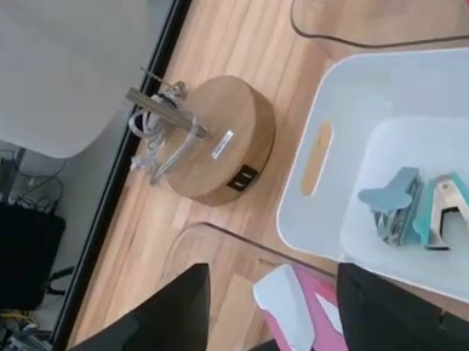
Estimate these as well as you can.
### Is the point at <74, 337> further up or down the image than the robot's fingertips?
down

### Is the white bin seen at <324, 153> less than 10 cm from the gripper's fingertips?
no

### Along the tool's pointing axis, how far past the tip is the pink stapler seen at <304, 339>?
about 12.8 cm

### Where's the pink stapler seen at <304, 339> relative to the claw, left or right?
right

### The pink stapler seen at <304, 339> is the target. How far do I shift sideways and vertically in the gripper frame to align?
right: 3.3 cm, then down: 11.7 cm

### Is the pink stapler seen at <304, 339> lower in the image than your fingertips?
yes

